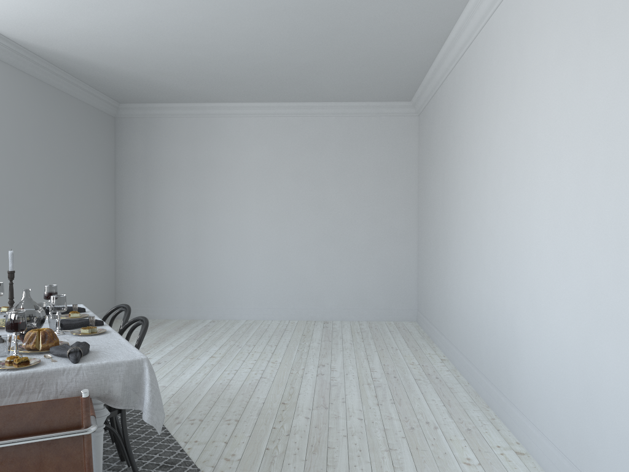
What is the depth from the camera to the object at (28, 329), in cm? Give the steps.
Edges: (20, 339), (38, 322)
Physical size parallel to the image plane ≈ 12.4 cm
Apparent size = √((38 - 20)² + (339 - 322)²) = 25 px
Focal length ≈ 540 px
Depth = focal length × physical size / apparent size = 540 × 12.4 / 25 = 267.8 cm
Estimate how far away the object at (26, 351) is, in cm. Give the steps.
Edges: (18, 345), (68, 344)
Physical size parallel to the image plane ≈ 24.0 cm
Apparent size = √((68 - 18)² + (345 - 344)²) = 50 px
Depth = focal length × physical size / apparent size = 540 × 24.0 / 50 = 259.2 cm
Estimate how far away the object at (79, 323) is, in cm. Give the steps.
Edges: (60, 324), (104, 323)
Physical size parallel to the image plane ≈ 25.8 cm
Apparent size = √((104 - 60)² + (324 - 323)²) = 44 px
Depth = focal length × physical size / apparent size = 540 × 25.8 / 44 = 316.6 cm
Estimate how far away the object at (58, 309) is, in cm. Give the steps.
Edges: (55, 295), (57, 336)
Physical size parallel to the image plane ≈ 22.4 cm
Apparent size = √((57 - 55)² + (336 - 295)²) = 41 px
Depth = focal length × physical size / apparent size = 540 × 22.4 / 41 = 295.0 cm
